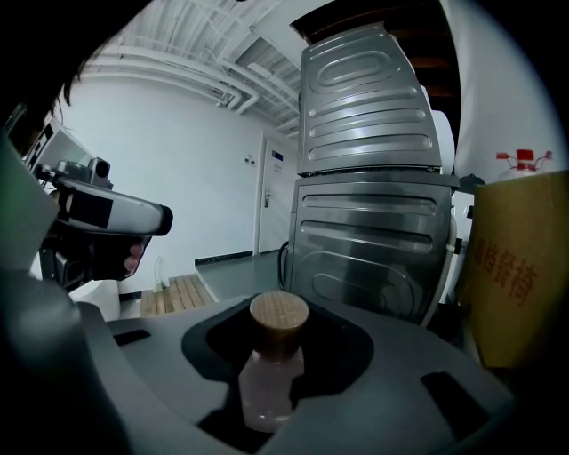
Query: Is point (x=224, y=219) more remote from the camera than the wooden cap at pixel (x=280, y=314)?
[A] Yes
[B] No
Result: A
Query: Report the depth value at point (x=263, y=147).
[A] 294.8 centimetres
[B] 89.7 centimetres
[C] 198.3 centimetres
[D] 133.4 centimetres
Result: C
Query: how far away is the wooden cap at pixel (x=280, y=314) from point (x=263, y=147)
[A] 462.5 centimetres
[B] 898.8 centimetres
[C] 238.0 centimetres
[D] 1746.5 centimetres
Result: C
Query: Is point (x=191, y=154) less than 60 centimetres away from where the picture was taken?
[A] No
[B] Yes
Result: A
